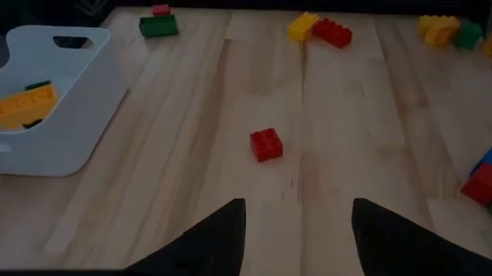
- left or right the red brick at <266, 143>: left
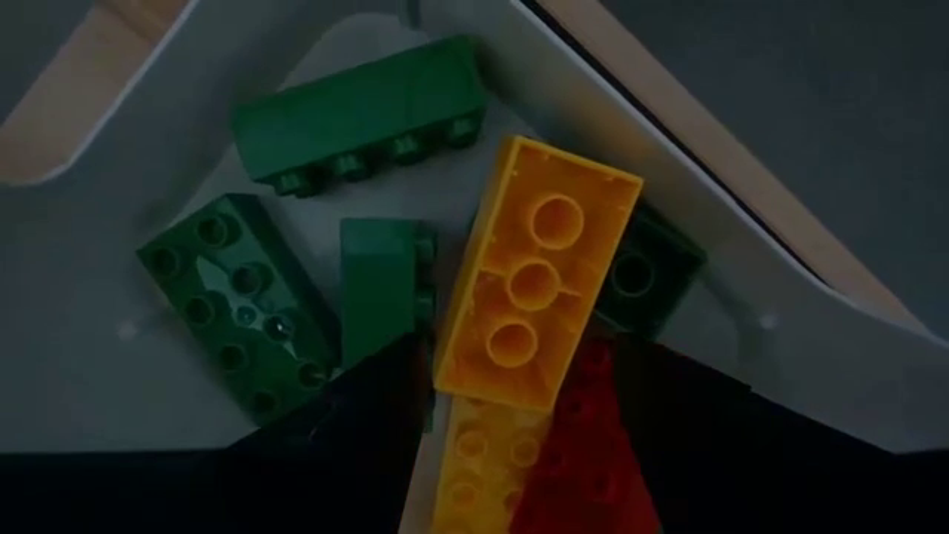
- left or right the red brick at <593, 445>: right
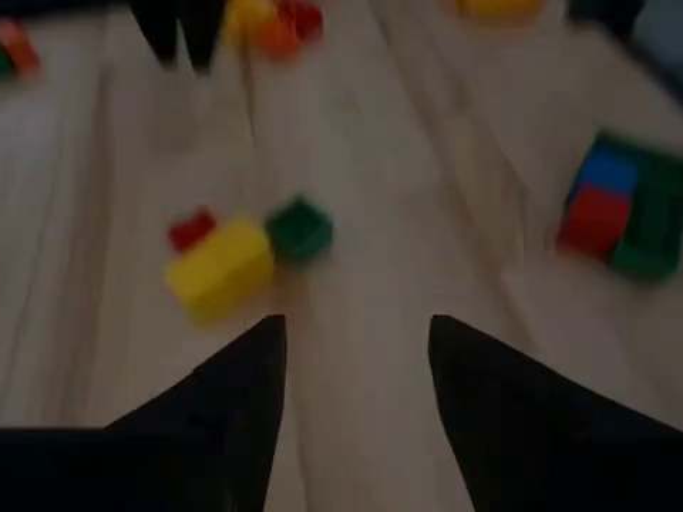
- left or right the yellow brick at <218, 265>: left
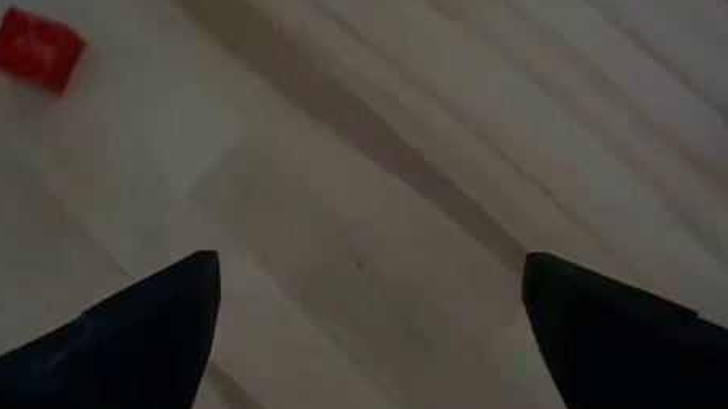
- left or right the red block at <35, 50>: left
